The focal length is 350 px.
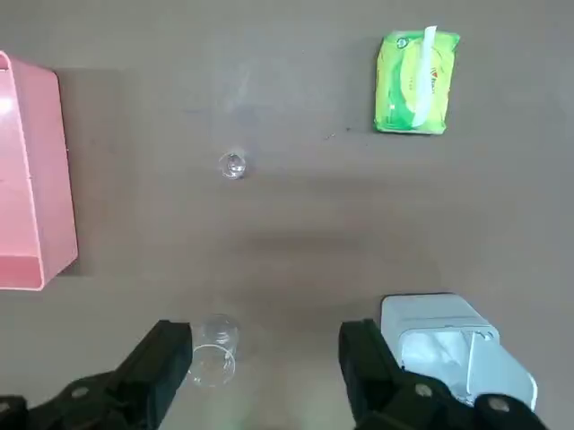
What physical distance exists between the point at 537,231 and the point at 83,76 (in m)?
0.770

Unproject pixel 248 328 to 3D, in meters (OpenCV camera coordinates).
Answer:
(-0.074, 0.200, 0.630)

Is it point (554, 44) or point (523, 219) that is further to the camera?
point (523, 219)

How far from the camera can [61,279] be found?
605 mm

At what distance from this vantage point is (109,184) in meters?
0.562

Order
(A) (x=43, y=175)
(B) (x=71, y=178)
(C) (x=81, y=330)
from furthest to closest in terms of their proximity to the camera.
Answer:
(C) (x=81, y=330)
(B) (x=71, y=178)
(A) (x=43, y=175)

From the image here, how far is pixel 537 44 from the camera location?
0.505m

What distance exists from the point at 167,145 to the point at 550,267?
0.678m

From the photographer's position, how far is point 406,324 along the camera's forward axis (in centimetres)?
51.4

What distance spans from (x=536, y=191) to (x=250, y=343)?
21.87 inches

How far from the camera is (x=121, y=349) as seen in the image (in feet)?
2.109

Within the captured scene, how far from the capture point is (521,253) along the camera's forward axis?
0.591 m

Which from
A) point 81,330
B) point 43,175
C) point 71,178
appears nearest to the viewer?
point 43,175

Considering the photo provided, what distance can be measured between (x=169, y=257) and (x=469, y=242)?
513 mm

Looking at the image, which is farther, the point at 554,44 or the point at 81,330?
the point at 81,330

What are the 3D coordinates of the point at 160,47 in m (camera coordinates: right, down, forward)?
(-0.190, -0.253, 0.509)

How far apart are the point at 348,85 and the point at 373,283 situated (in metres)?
0.331

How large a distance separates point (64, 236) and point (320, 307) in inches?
17.25

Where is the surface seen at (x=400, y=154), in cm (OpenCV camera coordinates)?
(17.5, -10.2, 54.8)

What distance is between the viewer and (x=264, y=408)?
677 millimetres

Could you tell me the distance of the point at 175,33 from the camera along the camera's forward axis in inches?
19.82

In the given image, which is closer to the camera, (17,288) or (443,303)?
(17,288)

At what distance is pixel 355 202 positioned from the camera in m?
0.568
